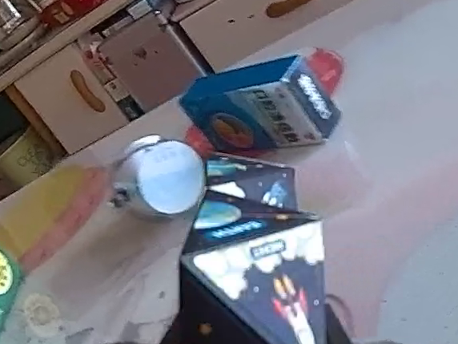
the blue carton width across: 57 mm
